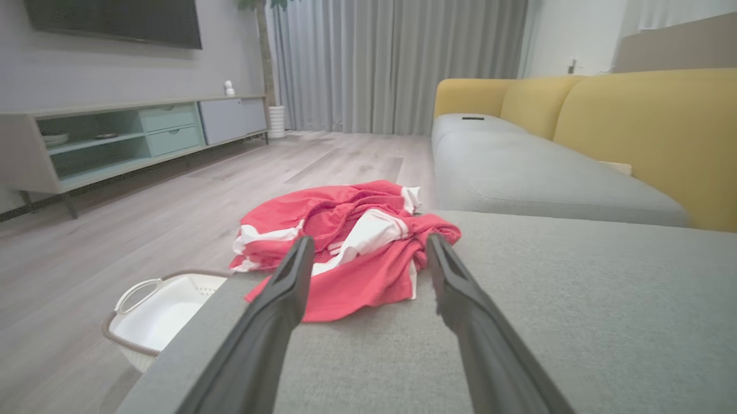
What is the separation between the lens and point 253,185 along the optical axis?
5.974 ft

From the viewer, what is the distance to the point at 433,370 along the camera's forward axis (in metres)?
0.233

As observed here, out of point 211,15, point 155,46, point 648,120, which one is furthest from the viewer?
point 211,15

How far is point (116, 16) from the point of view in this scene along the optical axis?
1.636 meters

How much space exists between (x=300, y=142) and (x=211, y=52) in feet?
3.832

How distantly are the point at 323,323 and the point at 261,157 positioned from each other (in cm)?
253.2

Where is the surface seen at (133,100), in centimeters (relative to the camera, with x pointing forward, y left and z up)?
(191.8, 166.1, 84.1)

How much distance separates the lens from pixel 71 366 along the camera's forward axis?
0.634 m

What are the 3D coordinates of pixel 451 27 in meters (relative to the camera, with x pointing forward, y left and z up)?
(3.266, -0.978, 2.274)

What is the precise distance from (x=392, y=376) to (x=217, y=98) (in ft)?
8.435

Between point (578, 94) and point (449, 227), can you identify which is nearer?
point (449, 227)

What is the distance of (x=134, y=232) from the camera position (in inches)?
48.90

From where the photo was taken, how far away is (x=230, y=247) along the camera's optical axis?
3.744 ft

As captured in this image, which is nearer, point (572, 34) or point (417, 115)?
point (572, 34)

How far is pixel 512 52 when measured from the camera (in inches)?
128.62

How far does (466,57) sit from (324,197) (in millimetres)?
3720

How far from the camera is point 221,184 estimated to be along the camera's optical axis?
1836 millimetres

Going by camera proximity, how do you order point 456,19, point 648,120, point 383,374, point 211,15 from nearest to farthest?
point 383,374, point 648,120, point 211,15, point 456,19

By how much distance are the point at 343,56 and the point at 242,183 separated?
259.3 centimetres

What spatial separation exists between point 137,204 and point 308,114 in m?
2.855

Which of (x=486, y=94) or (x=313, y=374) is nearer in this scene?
(x=313, y=374)

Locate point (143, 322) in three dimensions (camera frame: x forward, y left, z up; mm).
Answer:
(629, 518, -239)

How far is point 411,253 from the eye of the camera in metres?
0.322
